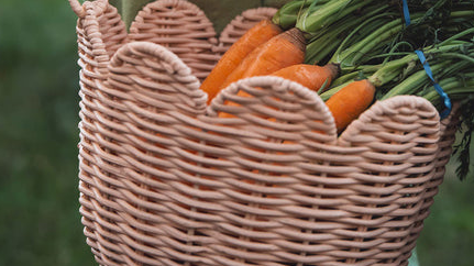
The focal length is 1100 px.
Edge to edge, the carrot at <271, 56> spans 0.024 m.
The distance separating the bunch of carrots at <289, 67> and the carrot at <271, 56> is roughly 0.029 m.
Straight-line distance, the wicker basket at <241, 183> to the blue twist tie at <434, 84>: 0.154 m.
